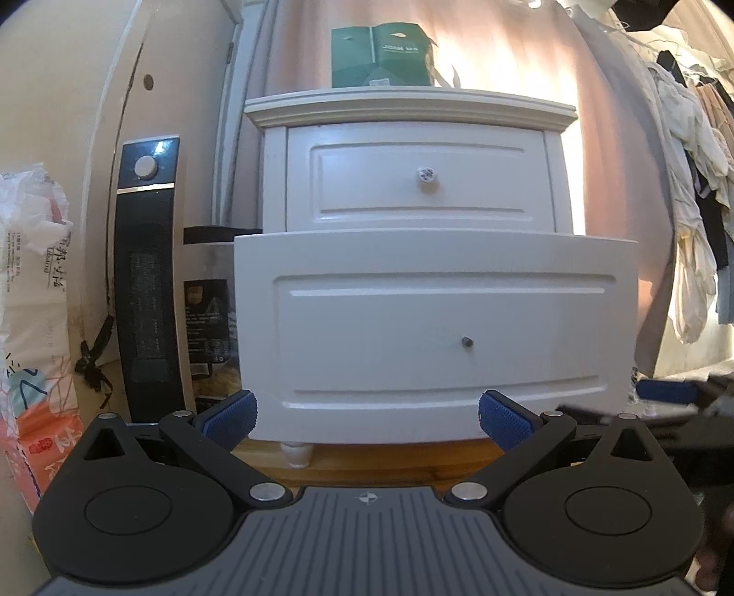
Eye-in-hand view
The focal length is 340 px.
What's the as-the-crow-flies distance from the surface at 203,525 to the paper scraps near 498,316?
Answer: not in frame
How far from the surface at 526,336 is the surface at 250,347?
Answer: 9.5 in
